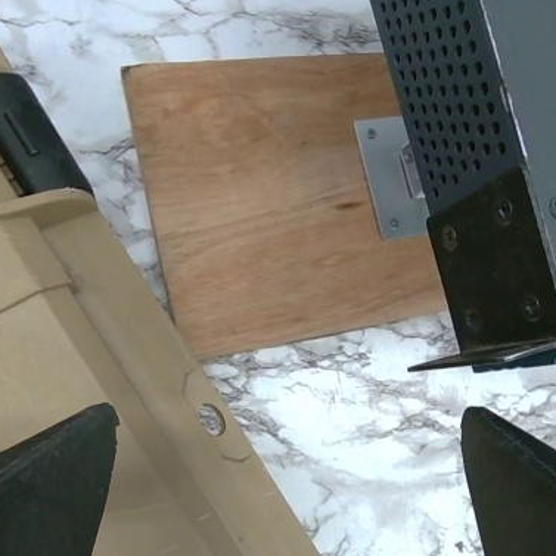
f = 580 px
Does hugging the left side of the frame give less or more clearance from the metal bracket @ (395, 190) than hugging the right side?
more
Would shoving the metal bracket rightward bring it closer to the middle of the picture?
no
